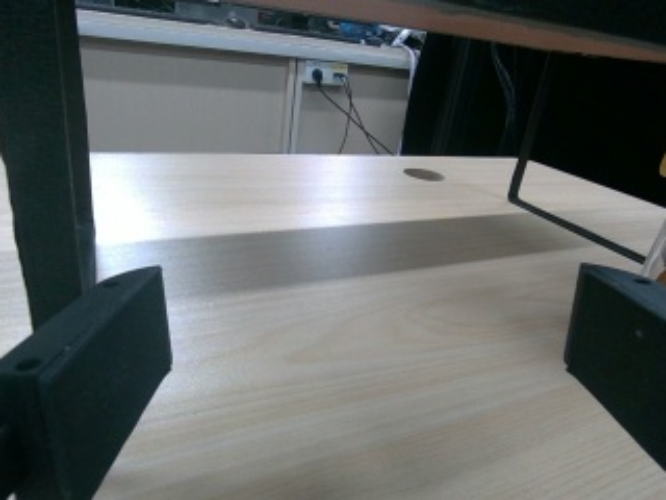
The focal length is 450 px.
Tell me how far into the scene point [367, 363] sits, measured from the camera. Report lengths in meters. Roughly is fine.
0.22 m
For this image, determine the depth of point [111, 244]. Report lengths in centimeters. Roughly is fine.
31 cm
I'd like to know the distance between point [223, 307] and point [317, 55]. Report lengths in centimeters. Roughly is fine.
128 cm
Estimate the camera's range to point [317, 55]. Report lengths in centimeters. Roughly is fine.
137 cm
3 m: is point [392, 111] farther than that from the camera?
nope
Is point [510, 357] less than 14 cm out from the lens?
nope
